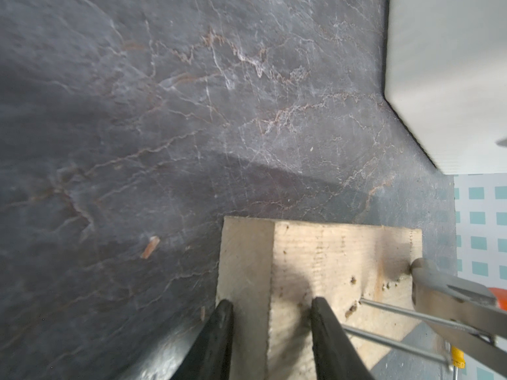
<question>Is the target, the block at pixel 327,249, left or right of where the fingers are?</question>
<answer>right</answer>
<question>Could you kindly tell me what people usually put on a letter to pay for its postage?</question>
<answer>A postage stamp</answer>
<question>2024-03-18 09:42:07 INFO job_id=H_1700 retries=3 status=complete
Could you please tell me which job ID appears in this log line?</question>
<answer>H_1700</answer>
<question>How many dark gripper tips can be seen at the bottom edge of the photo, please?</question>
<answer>Two</answer>
<question>Across and up/down, how far is the point at pixel 464,83 from where the TCP is pointing? Measure in cm.</question>
<answer>right: 18.3; up: 7.7</answer>
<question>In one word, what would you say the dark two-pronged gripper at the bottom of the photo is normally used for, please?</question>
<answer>Grasping</answer>
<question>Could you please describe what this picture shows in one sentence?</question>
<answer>A pale wooden block with a metal object beside it sits on a dark, marbled surface, with dark gripper tips at the bottom edge and a white object at the top right.</answer>
<question>From the gripper's perspective, how far above or below its aim is the block at pixel 327,249? Measure in cm.</question>
<answer>up: 1.6</answer>
<question>Along the approach vector, what's the offset from the TCP to the block at pixel 327,249? Measure in cm.</question>
<answer>2.0</answer>
